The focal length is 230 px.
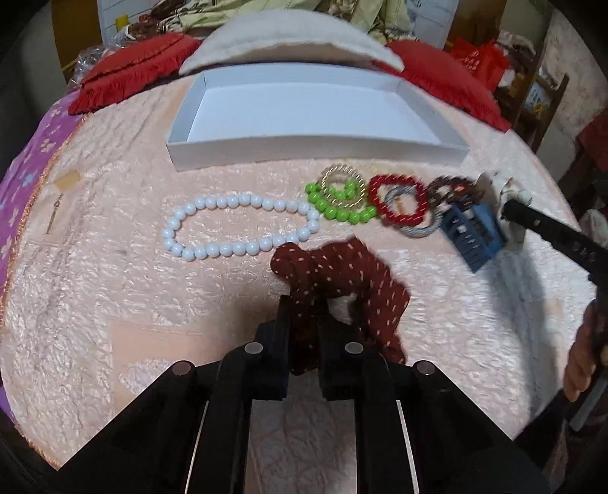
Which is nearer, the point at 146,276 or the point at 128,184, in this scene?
the point at 146,276

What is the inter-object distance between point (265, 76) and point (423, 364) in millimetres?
387

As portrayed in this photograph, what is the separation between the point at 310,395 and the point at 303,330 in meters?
0.04

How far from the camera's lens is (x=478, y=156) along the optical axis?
0.875 feet

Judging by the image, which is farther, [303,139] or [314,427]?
[303,139]

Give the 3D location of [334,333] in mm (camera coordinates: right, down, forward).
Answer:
(14, 34, 89)

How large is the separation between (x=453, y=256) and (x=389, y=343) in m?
0.11

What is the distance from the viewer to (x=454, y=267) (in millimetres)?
166

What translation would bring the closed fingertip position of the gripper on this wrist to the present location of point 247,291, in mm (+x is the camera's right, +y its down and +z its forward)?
(-34, -8, 13)

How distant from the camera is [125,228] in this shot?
0.509 ft

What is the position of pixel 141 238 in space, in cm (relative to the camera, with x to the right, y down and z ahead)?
(-12.5, -0.9, 15.3)

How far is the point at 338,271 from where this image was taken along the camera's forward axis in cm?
12.0

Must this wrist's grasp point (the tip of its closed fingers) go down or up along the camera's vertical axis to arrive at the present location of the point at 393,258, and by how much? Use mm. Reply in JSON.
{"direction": "up", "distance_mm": 27}

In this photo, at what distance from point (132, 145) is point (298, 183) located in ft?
0.70

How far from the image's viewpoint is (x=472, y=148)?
0.27 metres

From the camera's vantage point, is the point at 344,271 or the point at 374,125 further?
the point at 374,125

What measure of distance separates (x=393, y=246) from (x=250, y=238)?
0.11 meters

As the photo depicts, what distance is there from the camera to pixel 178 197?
0.17 m

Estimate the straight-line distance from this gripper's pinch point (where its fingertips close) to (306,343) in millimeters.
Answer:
27

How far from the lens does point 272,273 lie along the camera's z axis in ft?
0.49

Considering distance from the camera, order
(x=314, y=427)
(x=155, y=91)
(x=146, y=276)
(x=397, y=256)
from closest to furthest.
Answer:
1. (x=314, y=427)
2. (x=146, y=276)
3. (x=397, y=256)
4. (x=155, y=91)

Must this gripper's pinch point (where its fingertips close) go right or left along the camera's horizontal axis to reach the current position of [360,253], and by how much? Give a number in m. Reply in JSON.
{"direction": "right", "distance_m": 0.032}

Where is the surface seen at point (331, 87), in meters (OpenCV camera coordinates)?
(0.047, -0.251, 0.300)

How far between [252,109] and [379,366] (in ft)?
0.94

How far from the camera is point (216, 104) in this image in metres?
0.25

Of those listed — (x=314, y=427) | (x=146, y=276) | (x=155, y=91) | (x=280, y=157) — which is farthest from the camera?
(x=155, y=91)

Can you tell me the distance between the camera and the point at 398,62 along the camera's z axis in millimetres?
317
